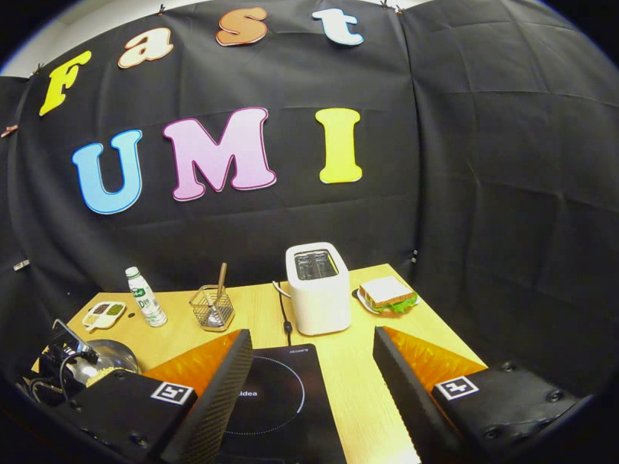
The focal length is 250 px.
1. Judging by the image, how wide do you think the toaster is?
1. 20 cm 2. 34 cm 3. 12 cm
3. 12 cm
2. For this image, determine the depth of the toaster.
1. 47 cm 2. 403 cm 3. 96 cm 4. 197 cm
1. 47 cm
